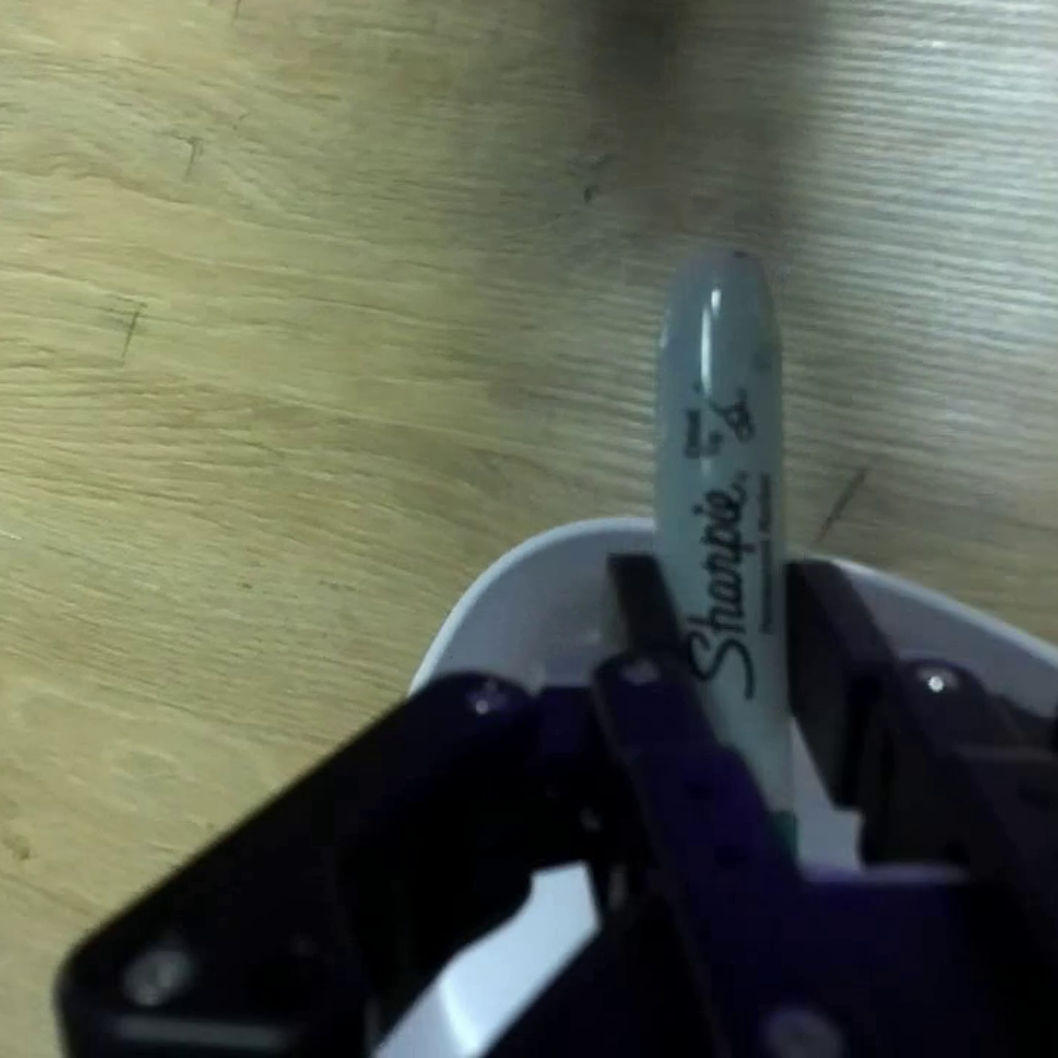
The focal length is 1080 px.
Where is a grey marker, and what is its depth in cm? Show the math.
Pixel: (717, 347)
Edges: (656, 535), (782, 531)
Apparent span = √((782 − 656)² + (535 − 531)²) = 126 px
Actual span ≈ 2.0 cm
Depth = focal length × actual span / apparent span = 1080 × 2.0 / 126 = 17.1 cm
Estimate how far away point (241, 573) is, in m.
0.342
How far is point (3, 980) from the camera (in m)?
0.350
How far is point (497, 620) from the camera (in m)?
0.255
